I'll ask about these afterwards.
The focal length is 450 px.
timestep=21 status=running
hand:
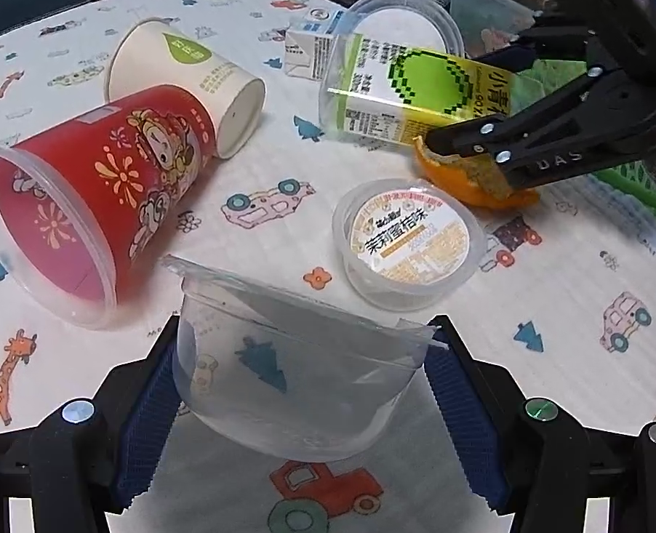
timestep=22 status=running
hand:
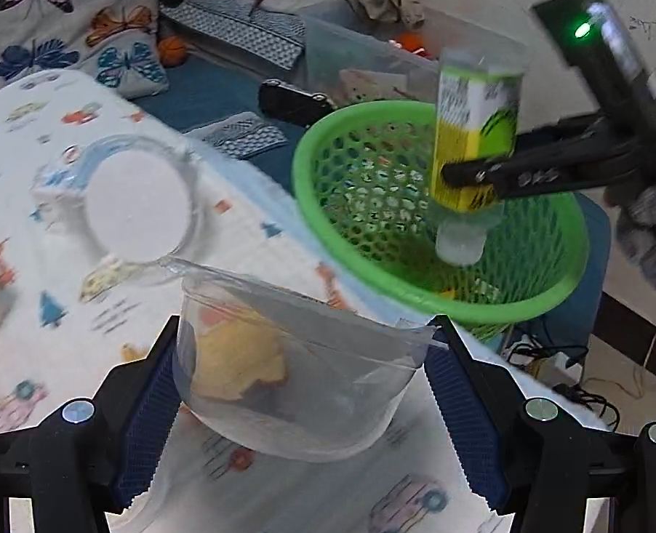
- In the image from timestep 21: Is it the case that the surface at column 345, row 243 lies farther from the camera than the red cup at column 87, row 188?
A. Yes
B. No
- A
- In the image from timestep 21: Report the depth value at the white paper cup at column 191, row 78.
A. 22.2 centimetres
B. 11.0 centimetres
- A
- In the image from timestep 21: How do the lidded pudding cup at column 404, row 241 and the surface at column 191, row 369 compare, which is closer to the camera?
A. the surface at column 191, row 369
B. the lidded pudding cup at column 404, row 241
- A
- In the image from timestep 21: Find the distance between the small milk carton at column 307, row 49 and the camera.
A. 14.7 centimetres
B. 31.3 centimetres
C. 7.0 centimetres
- B
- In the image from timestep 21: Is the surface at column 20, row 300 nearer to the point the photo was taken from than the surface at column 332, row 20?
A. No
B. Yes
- B
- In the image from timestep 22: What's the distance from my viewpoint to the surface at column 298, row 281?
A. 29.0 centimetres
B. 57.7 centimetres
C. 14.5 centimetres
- A
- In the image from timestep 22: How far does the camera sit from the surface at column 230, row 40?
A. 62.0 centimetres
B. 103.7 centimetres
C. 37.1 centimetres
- B
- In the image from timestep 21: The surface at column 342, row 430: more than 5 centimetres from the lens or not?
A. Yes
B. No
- A
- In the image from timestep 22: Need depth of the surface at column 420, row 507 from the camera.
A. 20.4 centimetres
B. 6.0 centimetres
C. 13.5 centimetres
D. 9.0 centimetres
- A
